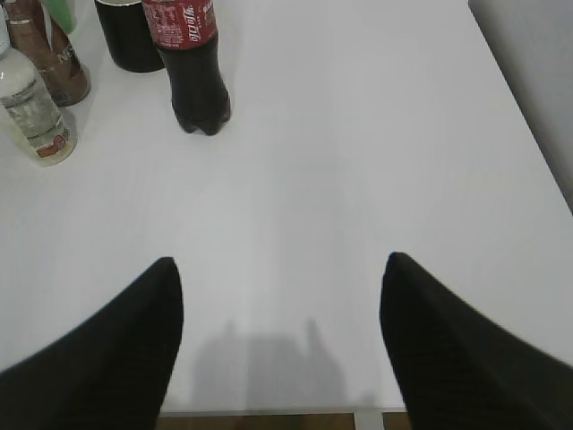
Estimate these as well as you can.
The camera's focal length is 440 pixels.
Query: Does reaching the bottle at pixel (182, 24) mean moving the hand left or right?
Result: left
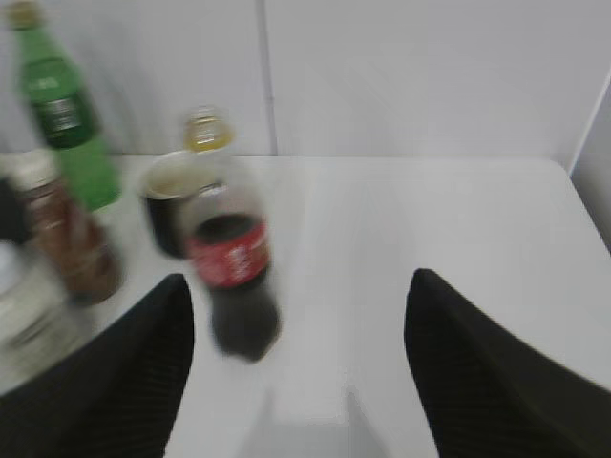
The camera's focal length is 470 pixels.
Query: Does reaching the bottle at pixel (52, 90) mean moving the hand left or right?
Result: left
